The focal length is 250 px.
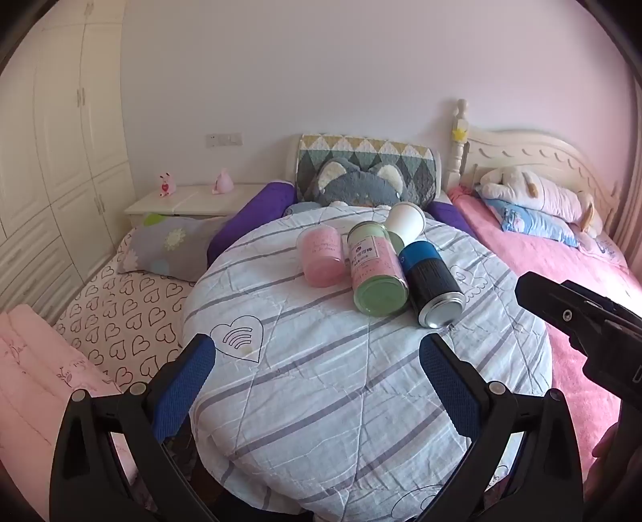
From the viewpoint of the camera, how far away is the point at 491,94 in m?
0.829

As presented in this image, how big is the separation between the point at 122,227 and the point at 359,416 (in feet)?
6.853

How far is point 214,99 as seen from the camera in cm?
113.9

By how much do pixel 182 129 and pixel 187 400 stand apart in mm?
1714

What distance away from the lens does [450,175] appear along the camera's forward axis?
112.1 centimetres

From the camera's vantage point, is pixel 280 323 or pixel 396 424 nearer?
pixel 396 424

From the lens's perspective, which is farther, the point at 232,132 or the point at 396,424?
the point at 232,132

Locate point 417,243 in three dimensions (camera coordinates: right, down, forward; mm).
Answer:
(144, -29, 328)

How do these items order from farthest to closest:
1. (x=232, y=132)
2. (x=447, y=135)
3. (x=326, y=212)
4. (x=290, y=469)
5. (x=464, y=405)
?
(x=232, y=132) → (x=447, y=135) → (x=326, y=212) → (x=290, y=469) → (x=464, y=405)

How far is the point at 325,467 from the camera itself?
0.154 m

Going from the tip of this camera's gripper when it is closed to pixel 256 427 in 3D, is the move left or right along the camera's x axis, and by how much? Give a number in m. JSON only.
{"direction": "left", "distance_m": 0.053}

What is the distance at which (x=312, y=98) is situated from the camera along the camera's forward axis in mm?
1086

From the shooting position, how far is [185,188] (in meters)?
1.432

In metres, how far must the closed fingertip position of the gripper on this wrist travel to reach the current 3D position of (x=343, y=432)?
0.127

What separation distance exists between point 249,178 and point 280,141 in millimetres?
306

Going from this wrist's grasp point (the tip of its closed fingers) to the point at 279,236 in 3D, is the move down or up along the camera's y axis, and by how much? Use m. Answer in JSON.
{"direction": "up", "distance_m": 0.085}

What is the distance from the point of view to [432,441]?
16.3 centimetres

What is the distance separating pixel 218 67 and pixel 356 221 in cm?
134.2

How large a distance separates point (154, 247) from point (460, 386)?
124.2 centimetres

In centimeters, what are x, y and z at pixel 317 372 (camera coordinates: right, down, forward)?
(0.2, 10.9, 23.4)

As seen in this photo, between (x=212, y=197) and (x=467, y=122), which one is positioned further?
(x=212, y=197)

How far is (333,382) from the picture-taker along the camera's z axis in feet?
0.736

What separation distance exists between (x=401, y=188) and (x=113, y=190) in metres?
1.946

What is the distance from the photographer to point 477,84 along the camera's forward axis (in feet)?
2.710

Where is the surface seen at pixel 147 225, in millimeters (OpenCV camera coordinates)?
(-896, -205, 1085)

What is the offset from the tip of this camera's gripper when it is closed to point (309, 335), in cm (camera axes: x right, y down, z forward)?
(-0.6, 4.5, 14.1)

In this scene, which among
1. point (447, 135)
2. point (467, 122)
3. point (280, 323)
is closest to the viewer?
point (280, 323)
